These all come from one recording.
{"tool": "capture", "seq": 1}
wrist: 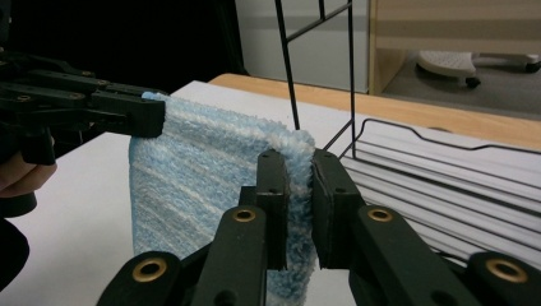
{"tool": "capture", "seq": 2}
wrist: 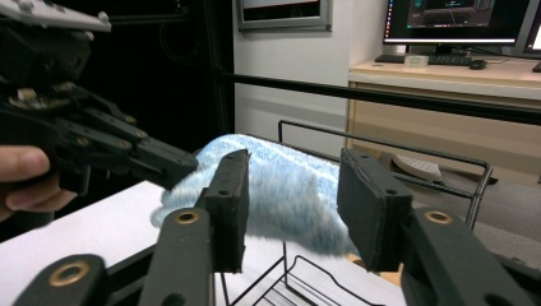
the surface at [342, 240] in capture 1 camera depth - 76 millimeters
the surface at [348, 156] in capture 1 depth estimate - 377 millimeters
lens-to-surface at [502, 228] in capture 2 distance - 1360 millimeters
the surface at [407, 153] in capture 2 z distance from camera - 1403 millimeters
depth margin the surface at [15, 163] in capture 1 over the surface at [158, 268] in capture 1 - 124 millimeters
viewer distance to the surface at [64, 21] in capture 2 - 175 millimeters
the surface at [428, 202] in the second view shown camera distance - 1577 millimeters
